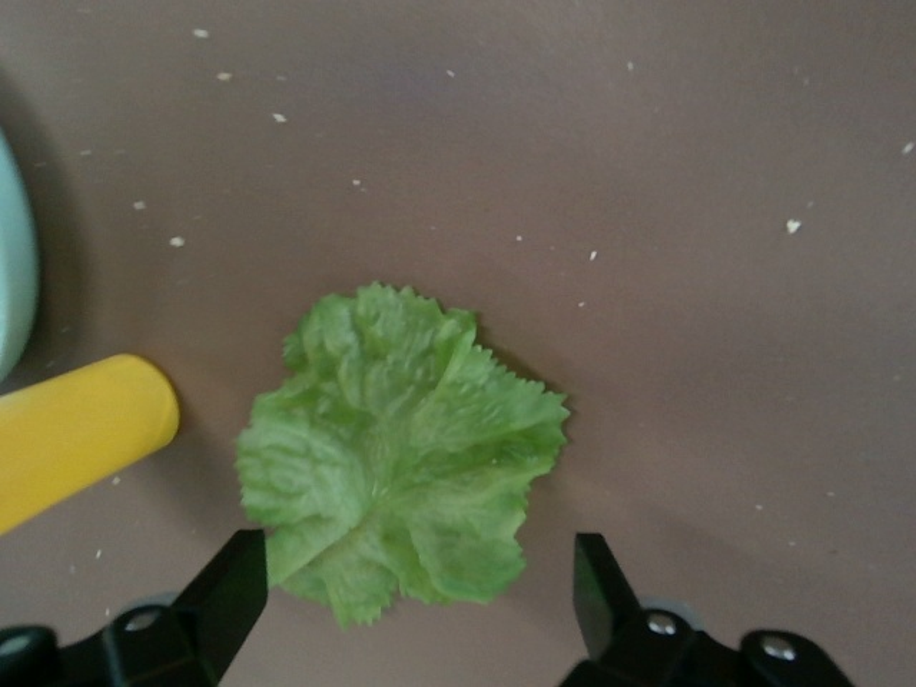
> If the lettuce leaf slid steadily rightward across the picture while the yellow squeeze bottle seen at 90,421 stayed put, would their side-to-side gap shrink at first?
No.
> With x increasing rightward in the image, would sorting the list [the yellow squeeze bottle seen at 90,421, the lettuce leaf] by ascending x leave it unchanged?
Yes.
> To drag the mint-green plate seen at 17,232 away from the centre of the photo, which way should it be pulled, right or left?
Left.
